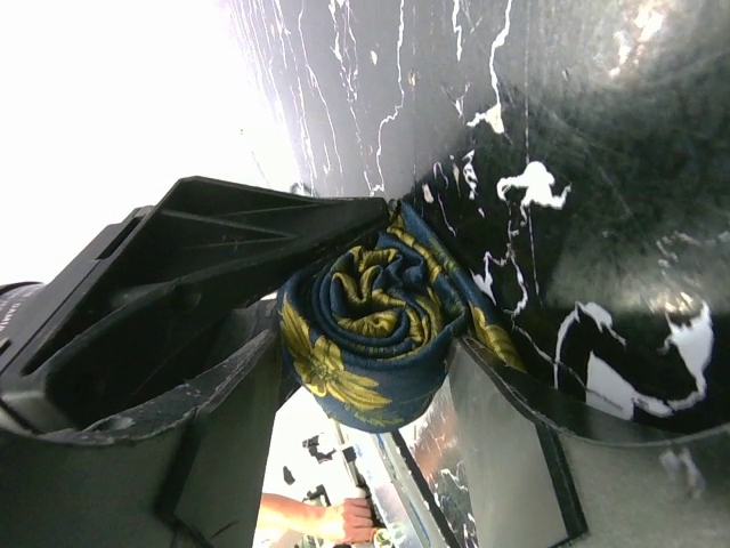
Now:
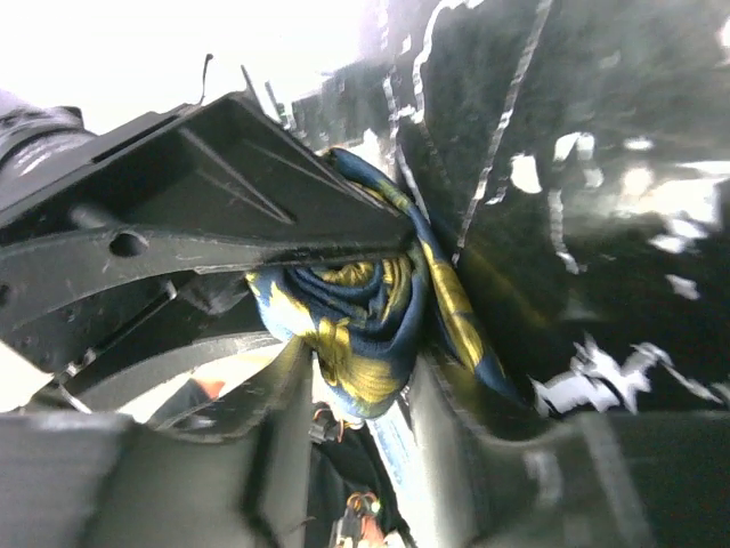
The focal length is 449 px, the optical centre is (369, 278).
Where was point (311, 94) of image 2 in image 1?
hidden
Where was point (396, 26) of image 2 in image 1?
[365, 141]
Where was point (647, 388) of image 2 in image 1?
[492, 280]
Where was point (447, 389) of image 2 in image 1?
on the gripper
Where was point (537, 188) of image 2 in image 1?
[432, 198]
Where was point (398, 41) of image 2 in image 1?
[367, 149]
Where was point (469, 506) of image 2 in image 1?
on the gripper
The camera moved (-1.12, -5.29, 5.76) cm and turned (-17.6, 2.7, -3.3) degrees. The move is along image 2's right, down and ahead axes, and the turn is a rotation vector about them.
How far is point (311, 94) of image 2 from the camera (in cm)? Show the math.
In image 1: hidden, so can't triangulate
Estimated depth ≈ 22.4 cm
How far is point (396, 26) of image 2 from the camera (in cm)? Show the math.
In image 1: (365, 141)
Lens distortion: small
With the camera's turn undone = (365, 141) rotated by (17.6, -2.7, 3.3) degrees = (355, -32)
Disparity in y = -32 - 26 = -58 px
Pixels from centre = -32 - 278 = -310 px
Depth = (focal length · move down - pixels from centre · move ahead) / disparity = (449 · (-5.29) - (-310) · 5.76) / (-58) = (-2375.21 - (-1785.6)) / (-58) = -589.61 / (-58) = 10.2 cm
